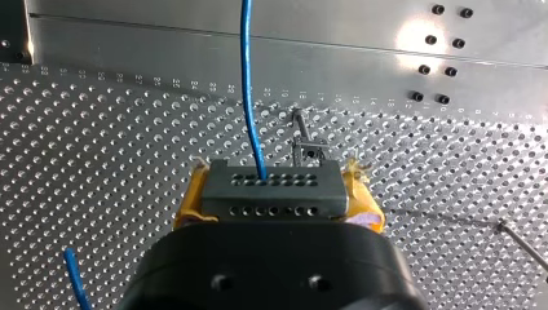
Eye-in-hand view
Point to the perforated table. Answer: column 97, row 160
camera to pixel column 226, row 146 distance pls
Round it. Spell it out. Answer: Forty-five centimetres
